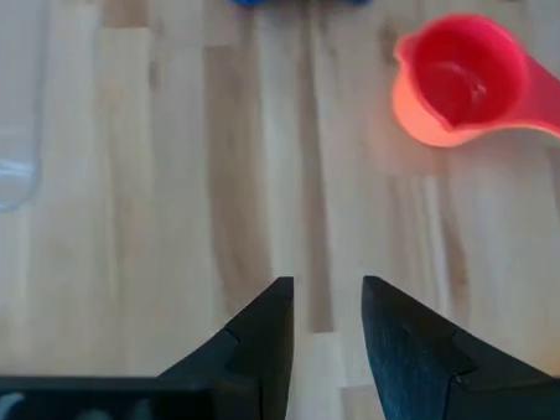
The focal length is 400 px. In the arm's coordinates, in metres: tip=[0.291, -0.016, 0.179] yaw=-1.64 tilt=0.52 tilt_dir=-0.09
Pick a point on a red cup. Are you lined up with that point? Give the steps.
Red cup: pixel (473, 88)
Where the gripper would land: (307, 296)
Error right in the image ~ 0.130 m
Error up in the image ~ 0.160 m
Image right, in the arm's axes = (cos(yaw), sin(yaw)) = (cos(-1.64), sin(-1.64)) = (-0.069, -0.998)
Image up, in the arm's axes = (-sin(yaw), cos(yaw)) = (0.998, -0.069)
Move = error right * image right + error up * image up = 0.130 * (-0.069, -0.998) + 0.160 * (0.998, -0.069) = (0.151, -0.141) m
New position = tip + move = (0.291, -0.016) + (0.151, -0.141) = (0.442, -0.157) m
Distance to move = sqrt(0.151**2 + (-0.141)**2) = 0.207 m
Lined up (within 0.02 m)? 0.207 >= 0.02, so no
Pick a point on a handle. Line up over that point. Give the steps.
Handle: pixel (556, 110)
Where the gripper would land: (307, 296)
Error right in the image ~ 0.167 m
Error up in the image ~ 0.124 m
Image right, in the arm's axes = (cos(yaw), sin(yaw)) = (cos(-1.64), sin(-1.64)) = (-0.069, -0.998)
Image up, in the arm's axes = (-sin(yaw), cos(yaw)) = (0.998, -0.069)
Move = error right * image right + error up * image up = 0.167 * (-0.069, -0.998) + 0.124 * (0.998, -0.069) = (0.112, -0.175) m
New position = tip + move = (0.291, -0.016) + (0.112, -0.175) = (0.403, -0.191) m
Distance to move = sqrt(0.112**2 + (-0.175)**2) = 0.208 m
Lined up before moving (within 0.02 m)? 0.208 >= 0.02, so no
